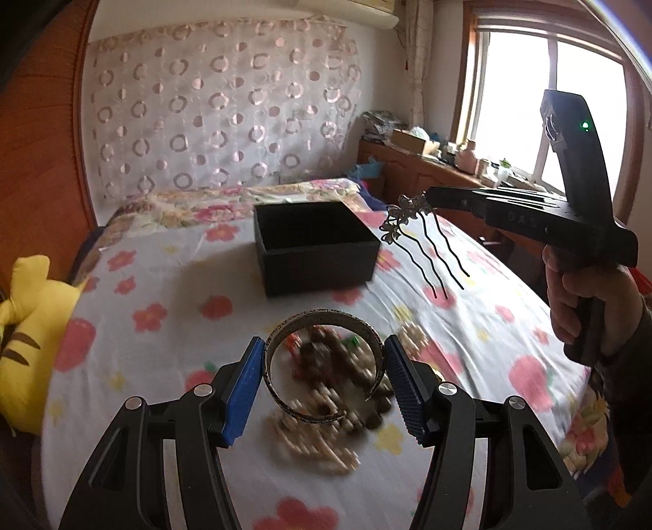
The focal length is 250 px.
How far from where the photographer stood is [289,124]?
1768mm

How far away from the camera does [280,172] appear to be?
2.01m

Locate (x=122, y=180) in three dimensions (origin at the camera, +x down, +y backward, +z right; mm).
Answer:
(-772, -1401, -1621)

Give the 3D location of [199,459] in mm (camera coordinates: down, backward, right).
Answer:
(42, -41, -29)

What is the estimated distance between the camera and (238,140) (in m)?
1.69

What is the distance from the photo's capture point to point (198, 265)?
29.2 cm

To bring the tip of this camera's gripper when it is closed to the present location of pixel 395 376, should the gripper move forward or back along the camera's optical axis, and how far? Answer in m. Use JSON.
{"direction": "back", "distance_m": 0.036}

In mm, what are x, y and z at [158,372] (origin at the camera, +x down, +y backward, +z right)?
(82, -169, -144)

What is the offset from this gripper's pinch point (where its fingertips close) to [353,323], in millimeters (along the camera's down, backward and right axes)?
(-10, -6, 16)

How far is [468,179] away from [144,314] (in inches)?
63.68

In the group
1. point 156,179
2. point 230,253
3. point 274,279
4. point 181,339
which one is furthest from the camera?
point 156,179

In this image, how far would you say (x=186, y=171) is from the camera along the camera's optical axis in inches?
64.72

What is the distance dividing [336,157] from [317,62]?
2.993 feet

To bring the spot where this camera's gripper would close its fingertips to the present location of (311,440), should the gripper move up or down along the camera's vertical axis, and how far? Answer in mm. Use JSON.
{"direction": "down", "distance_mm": 76}

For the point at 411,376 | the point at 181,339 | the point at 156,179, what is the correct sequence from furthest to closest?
the point at 156,179
the point at 181,339
the point at 411,376

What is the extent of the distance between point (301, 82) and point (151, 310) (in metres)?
2.08

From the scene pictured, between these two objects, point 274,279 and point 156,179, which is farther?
point 156,179

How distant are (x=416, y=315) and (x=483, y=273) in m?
0.19

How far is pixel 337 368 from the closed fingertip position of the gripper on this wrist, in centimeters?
6.8

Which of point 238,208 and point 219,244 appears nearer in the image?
point 219,244

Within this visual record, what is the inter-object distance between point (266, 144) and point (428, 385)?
2.12 m

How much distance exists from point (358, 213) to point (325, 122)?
1.83 metres

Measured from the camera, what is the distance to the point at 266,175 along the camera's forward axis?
6.467ft

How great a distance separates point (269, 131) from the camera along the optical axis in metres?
1.75

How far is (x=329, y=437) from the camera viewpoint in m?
0.15

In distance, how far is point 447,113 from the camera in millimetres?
1573

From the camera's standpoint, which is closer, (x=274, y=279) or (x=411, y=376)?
(x=411, y=376)
